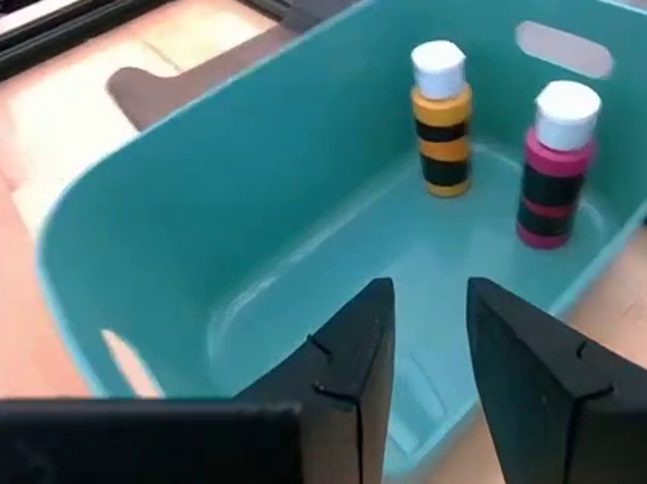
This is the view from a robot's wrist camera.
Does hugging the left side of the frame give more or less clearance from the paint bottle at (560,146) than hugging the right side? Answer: More
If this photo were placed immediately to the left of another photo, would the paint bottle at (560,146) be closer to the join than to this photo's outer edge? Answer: Yes
